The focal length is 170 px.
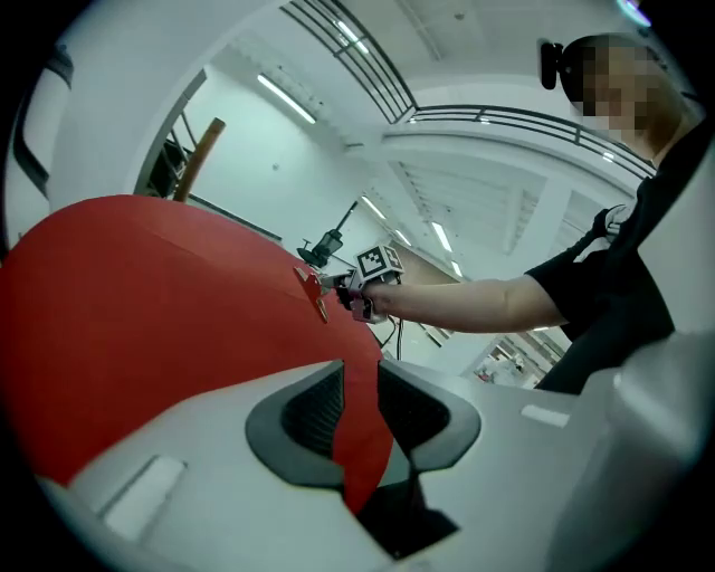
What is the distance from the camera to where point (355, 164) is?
3600mm

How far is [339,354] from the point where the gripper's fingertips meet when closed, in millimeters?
347

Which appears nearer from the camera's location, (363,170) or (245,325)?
(245,325)

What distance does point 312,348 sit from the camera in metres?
0.376

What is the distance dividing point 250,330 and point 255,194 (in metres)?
3.633

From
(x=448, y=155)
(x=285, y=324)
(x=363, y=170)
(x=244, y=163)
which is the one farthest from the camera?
(x=363, y=170)

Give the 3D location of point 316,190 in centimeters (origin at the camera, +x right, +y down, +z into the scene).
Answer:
(-97.5, -208.8, 349.7)

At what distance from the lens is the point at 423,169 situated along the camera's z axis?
243.8cm

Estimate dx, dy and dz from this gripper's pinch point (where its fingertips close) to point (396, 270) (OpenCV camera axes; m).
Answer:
(0.068, -0.076, 0.233)

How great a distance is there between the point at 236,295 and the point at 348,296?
0.265 metres

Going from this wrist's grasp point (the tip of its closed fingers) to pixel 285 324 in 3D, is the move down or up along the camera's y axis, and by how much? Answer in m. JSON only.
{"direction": "down", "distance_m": 0.051}

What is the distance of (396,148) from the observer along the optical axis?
2.042 meters

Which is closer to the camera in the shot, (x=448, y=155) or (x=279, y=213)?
(x=448, y=155)

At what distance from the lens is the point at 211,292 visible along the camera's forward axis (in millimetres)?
290

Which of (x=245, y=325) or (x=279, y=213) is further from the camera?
(x=279, y=213)

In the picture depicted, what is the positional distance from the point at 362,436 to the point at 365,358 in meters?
0.253

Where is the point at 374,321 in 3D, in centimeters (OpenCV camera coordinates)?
(3.4, 8.7, 36.2)

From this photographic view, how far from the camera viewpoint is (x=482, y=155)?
116.9 cm

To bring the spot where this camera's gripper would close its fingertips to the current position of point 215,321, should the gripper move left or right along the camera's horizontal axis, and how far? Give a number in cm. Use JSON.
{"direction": "left", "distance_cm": 27.2}

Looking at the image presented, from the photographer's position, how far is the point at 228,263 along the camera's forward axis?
41.0 centimetres

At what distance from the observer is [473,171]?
1.440 metres

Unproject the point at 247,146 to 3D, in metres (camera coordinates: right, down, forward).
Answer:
(-2.041, -2.464, 2.222)

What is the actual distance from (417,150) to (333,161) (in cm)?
224.8

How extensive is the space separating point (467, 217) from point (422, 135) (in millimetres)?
1655

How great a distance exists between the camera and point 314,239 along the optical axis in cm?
420.7

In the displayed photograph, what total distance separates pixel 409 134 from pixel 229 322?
2.905 m

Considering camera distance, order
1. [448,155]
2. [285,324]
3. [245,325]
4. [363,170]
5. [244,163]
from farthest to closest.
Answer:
1. [363,170]
2. [244,163]
3. [448,155]
4. [285,324]
5. [245,325]
